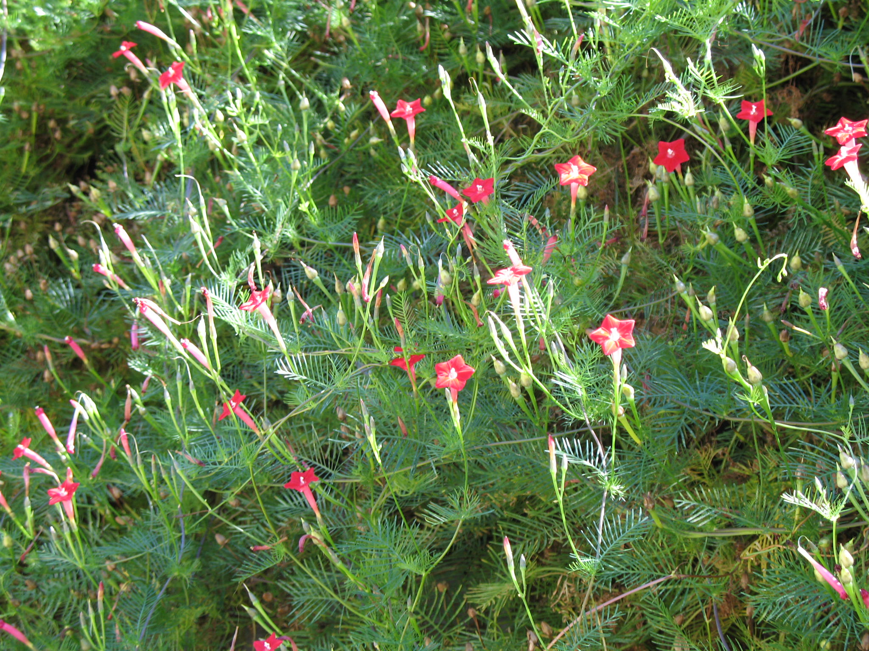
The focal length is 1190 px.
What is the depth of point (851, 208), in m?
0.67
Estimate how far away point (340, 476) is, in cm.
68.6
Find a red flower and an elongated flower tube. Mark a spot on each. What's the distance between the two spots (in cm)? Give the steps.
Red flower: at (304, 486), depth ~ 62.1 cm
Elongated flower tube: at (824, 573), depth ~ 50.7 cm
Gap in the image plane ~ 23.5 cm
Depth gap = 62.1 - 50.7 = 11.4 cm
Distance = sqrt(gap in the image plane**2 + depth gap**2) = sqrt(23.5**2 + 11.4**2) = 26.1 cm
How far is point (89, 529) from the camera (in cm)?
76.9
